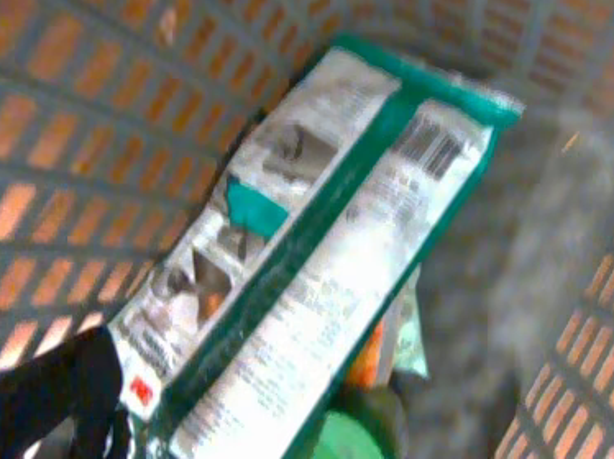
Operator question: how far should I jog the arm left/right and up/down to center on the green packet seen at <248, 387>? Use a full sentence.
=> Getting the TCP in line with the green packet seen at <248, 387> takes 70 mm left and 155 mm down.
How much further along its pointing direction must the tool tip go to reach the level of the green packet seen at <248, 387>? Use a full sentence.
=> The forward offset of the green packet seen at <248, 387> from the gripper's fingertips along the gripper's pointing direction is 127 mm.
